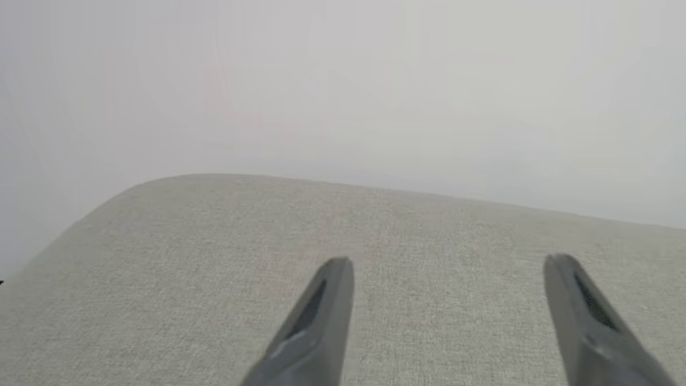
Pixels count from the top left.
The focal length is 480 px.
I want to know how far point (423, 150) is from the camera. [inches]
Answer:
23.8
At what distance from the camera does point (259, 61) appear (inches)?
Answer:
22.9
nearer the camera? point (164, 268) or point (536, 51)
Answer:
point (164, 268)
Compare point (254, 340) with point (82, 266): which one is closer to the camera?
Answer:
point (254, 340)
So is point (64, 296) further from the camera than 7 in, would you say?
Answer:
yes
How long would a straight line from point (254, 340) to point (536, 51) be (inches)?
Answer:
17.1
